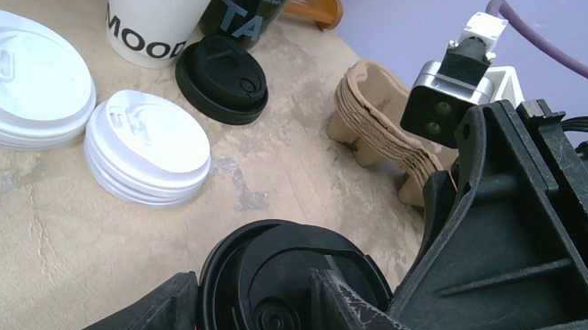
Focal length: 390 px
If something struck the cup on its right as seen in the photo, would the cup move toward the middle or the edge of the frame? -> The edge.
In the camera's view, would moving the gripper a little to the left bring it sideways nearer to the cup? -> Yes.
